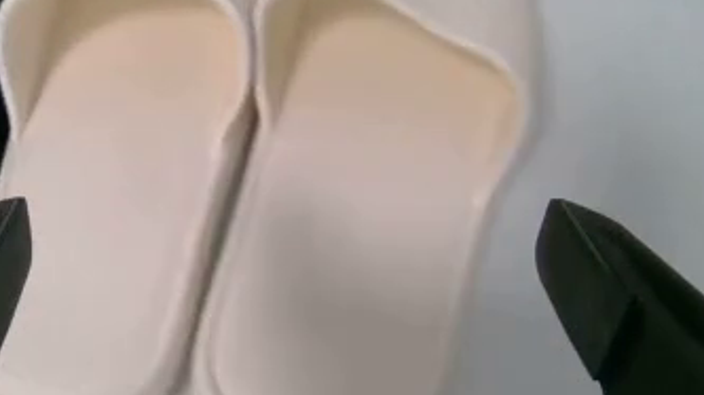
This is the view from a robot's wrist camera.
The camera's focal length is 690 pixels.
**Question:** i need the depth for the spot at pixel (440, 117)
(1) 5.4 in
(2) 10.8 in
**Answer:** 2

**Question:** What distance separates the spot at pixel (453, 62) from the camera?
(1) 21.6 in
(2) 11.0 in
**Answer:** 2

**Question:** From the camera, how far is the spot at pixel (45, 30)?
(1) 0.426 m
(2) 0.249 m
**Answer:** 2

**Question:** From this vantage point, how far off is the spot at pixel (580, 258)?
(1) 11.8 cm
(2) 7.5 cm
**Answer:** 1

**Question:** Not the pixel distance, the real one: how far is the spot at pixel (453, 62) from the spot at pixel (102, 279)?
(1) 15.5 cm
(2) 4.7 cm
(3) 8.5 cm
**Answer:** 1

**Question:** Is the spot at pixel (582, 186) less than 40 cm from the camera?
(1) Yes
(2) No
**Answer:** 1

